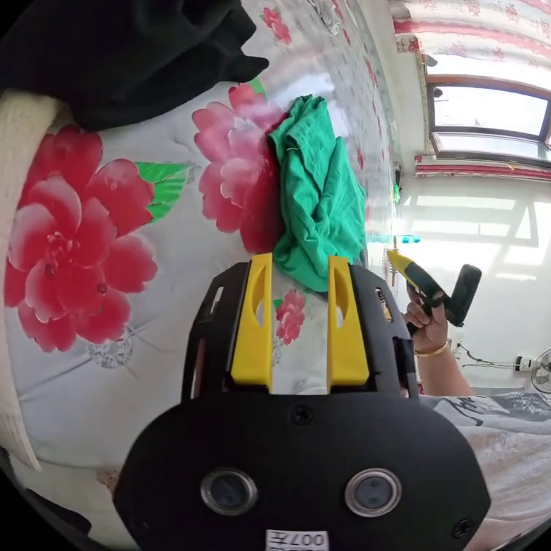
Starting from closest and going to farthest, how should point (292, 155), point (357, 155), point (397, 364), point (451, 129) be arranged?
point (397, 364) < point (292, 155) < point (357, 155) < point (451, 129)

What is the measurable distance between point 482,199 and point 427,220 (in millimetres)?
697

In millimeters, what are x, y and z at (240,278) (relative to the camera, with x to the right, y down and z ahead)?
(-17, 1, 102)

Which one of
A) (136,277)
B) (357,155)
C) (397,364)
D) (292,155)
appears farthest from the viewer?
(357,155)

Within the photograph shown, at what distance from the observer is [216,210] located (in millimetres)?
171

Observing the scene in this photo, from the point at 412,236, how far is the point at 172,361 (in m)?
1.893

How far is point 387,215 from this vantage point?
1.194 m

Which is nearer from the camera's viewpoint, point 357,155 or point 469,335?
point 357,155

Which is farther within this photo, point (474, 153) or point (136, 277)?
point (474, 153)

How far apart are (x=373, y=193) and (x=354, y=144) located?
1.048ft

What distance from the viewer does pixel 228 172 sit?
174 millimetres

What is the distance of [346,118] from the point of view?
428 millimetres

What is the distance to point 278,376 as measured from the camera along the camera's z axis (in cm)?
26.5

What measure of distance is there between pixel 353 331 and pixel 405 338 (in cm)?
2.2

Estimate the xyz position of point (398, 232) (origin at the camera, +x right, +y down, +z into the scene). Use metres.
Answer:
(1.242, -0.424, 1.796)

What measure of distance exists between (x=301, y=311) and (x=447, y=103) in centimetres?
243.2

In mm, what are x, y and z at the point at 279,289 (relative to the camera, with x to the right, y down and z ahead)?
(5, 17, 257)

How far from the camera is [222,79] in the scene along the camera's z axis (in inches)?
5.00

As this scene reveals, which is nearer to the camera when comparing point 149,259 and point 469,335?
point 149,259

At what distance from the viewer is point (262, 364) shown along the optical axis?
0.069m

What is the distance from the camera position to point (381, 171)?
95.5 centimetres

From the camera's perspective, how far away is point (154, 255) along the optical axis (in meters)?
0.135

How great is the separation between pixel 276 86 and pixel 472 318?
2022 mm
